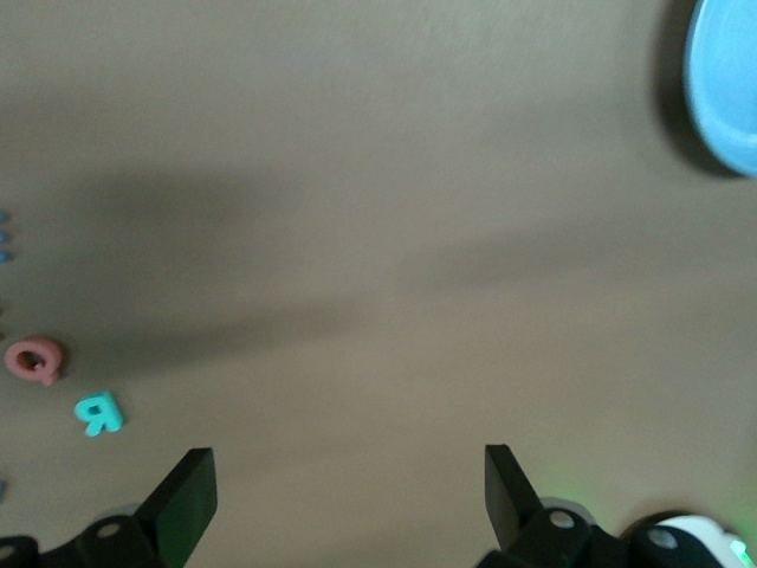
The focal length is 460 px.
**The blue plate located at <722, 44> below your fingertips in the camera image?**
No.

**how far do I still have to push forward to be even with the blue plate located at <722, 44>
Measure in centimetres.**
I'd say 18 centimetres.

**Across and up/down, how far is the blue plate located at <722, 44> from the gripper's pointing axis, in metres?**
It's 0.25 metres right and 0.21 metres up in the gripper's frame.

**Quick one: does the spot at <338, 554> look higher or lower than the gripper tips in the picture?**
The spot at <338, 554> is lower in the picture.

